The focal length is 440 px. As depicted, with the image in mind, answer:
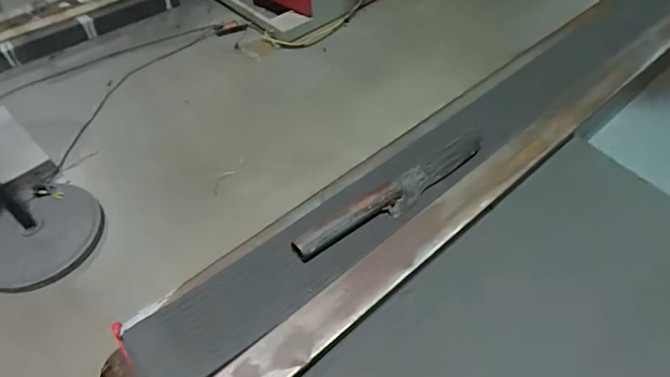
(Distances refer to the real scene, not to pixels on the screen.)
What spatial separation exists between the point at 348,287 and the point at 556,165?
0.902 ft

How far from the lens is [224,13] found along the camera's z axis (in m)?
2.152

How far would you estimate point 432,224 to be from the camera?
0.401 metres

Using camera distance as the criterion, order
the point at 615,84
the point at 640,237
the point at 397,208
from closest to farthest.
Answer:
1. the point at 397,208
2. the point at 640,237
3. the point at 615,84

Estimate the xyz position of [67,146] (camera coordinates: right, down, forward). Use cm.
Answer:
(-99.0, -15.5, 159.3)

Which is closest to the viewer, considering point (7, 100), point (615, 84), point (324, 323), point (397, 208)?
point (324, 323)

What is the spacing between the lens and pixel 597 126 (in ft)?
1.977

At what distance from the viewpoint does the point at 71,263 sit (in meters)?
1.340

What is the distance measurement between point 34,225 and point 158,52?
2.691 feet

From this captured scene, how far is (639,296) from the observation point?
479 mm

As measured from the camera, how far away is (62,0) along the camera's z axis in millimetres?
1824

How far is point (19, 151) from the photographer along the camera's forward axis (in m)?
1.516

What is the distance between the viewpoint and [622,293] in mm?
479

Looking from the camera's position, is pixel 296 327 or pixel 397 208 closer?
pixel 296 327

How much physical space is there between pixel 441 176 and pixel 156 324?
29.6 centimetres

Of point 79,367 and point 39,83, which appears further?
point 39,83

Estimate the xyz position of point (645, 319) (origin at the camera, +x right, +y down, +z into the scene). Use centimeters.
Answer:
(33.5, 14.2, 48.2)

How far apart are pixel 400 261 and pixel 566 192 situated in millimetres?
218

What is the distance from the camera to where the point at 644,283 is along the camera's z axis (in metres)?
0.473

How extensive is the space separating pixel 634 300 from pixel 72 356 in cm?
138.7

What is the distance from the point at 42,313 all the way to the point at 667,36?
1583mm

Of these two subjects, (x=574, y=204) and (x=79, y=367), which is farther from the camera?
(x=79, y=367)

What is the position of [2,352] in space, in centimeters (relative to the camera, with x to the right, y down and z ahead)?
(-93.5, 46.0, 121.4)
